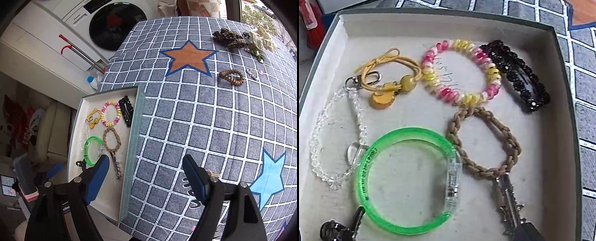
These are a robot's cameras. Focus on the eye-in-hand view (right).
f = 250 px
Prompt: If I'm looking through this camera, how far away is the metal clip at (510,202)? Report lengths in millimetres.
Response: approx. 172 millimetres

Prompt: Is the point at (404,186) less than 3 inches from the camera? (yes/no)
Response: no

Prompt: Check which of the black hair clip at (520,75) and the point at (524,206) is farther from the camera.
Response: the black hair clip at (520,75)

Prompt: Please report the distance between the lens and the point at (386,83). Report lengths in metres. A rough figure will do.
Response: approx. 0.21 metres

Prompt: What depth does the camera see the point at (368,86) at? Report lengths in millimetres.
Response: approx. 206 millimetres

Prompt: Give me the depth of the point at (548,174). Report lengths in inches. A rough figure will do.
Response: approx. 8 inches

